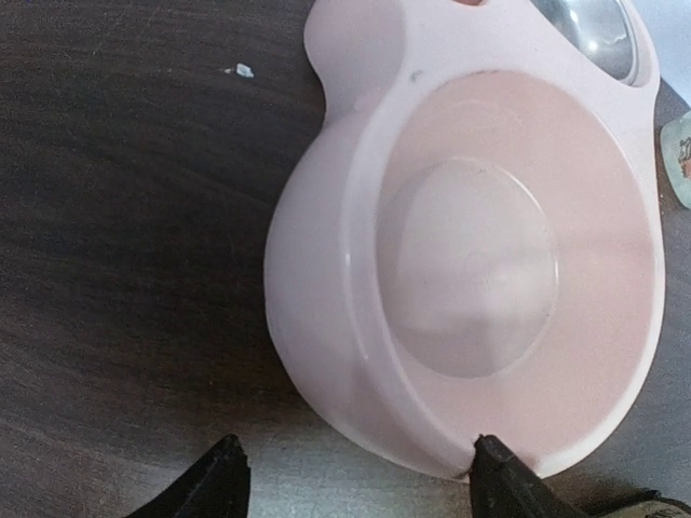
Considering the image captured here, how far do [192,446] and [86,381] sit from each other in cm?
4.4

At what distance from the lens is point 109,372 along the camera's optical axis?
0.336 feet

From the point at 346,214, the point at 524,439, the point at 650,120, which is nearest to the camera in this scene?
the point at 346,214

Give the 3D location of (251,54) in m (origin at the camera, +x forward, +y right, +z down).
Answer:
(0.125, -0.042, -0.087)

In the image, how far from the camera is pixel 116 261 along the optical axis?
0.349 feet

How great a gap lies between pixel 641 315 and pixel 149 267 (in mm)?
184

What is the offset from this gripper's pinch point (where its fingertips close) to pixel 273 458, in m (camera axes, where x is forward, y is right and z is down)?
(0.022, -0.030, 0.014)

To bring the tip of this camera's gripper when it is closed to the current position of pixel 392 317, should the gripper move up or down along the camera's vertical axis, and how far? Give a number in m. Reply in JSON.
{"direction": "up", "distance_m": 0.037}

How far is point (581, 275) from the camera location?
0.14 m

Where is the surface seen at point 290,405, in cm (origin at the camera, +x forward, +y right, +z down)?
(11.9, -2.2, 4.7)

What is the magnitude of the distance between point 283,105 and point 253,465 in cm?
13.3

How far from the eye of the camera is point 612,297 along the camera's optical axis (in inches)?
4.83

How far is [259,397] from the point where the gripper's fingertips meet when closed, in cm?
4.2

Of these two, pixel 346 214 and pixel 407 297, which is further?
pixel 407 297

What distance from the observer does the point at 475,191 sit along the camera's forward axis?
0.437 feet

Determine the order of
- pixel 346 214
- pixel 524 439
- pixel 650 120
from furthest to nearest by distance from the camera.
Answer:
1. pixel 650 120
2. pixel 524 439
3. pixel 346 214

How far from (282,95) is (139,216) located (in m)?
0.07

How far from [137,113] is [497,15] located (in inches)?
5.24

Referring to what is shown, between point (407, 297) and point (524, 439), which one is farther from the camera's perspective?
point (407, 297)

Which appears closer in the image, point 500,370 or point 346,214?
point 346,214

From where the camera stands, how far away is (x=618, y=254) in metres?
0.12

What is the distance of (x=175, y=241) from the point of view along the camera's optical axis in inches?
4.45

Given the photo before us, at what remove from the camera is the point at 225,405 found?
113 millimetres

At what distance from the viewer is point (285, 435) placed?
0.12 metres

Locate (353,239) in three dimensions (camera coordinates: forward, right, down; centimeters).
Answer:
(6.9, 0.0, -0.6)

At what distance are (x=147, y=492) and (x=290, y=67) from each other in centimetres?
17.3

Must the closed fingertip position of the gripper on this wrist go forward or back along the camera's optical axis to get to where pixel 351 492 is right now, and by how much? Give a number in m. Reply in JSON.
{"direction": "forward", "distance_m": 0.028}
